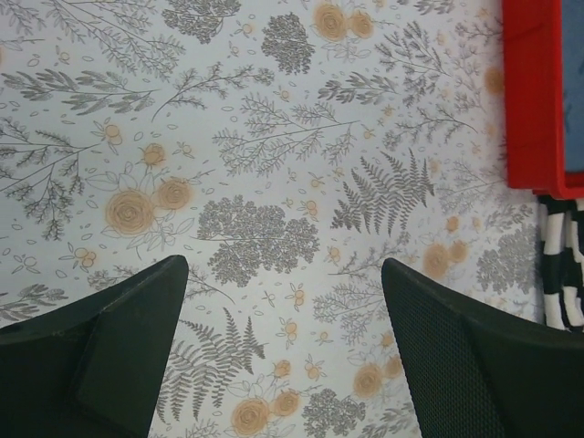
Of the spot at (x=403, y=322) and the spot at (x=340, y=305), the one sitting further away is the spot at (x=340, y=305).
Of the pair the spot at (x=223, y=133) and the spot at (x=26, y=224), the one farther out is the spot at (x=223, y=133).
The distance of the spot at (x=157, y=408) from the spot at (x=340, y=305) is about 8.3in.
Comparing the spot at (x=157, y=408) and the spot at (x=156, y=360), the smaller distance from the camera belongs to the spot at (x=156, y=360).
Measured from the camera, the spot at (x=171, y=100) is 12.7in away.
Straight-line distance, the spot at (x=403, y=322) to the spot at (x=171, y=100): 11.3in.
